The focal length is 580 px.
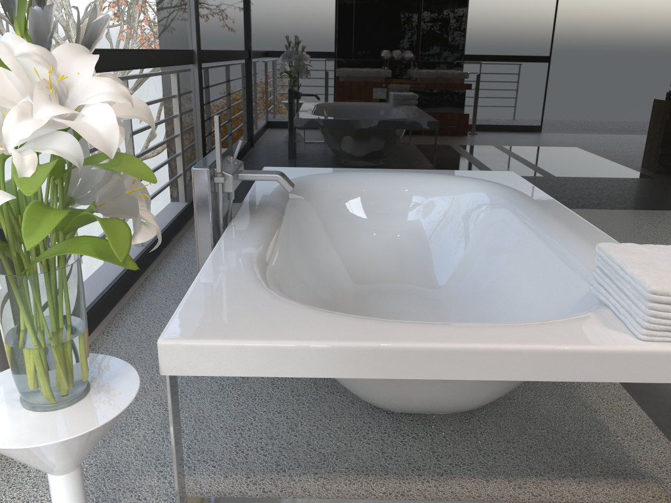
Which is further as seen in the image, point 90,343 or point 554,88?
point 554,88

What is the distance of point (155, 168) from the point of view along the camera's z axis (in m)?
5.30

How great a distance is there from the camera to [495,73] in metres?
4.05

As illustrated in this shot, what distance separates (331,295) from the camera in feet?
8.20

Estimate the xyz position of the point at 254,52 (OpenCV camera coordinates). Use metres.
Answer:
(-0.56, -1.34, 4.00)

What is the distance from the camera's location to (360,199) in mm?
2912

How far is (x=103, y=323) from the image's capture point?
2.42 meters

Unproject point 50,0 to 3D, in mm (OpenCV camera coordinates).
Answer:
(-5197, -4471, 10582)

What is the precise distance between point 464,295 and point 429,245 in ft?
1.36

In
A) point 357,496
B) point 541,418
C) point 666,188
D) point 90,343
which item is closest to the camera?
point 357,496

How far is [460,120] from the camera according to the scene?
415 cm

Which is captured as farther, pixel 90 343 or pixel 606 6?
pixel 606 6

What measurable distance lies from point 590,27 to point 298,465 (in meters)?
3.65

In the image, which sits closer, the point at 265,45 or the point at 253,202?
the point at 253,202

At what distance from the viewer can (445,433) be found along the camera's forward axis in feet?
5.75

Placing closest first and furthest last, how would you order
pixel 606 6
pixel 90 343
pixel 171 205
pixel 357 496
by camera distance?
pixel 357 496
pixel 90 343
pixel 606 6
pixel 171 205

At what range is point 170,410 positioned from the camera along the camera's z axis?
1315mm

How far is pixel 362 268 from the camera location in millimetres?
2839

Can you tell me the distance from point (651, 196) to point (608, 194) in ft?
1.05

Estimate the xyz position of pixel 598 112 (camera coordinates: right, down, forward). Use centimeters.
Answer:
(187, -95, 414)

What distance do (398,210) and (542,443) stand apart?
1.46m

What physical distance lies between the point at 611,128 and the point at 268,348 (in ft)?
12.4

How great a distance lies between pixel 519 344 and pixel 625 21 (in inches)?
141
